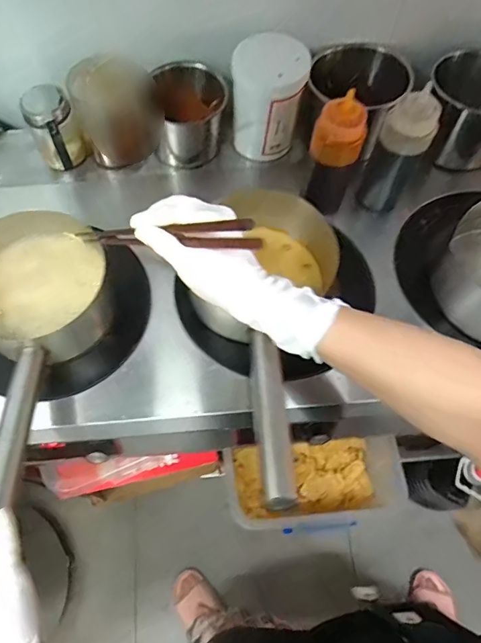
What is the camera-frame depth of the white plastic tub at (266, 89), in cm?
69.1
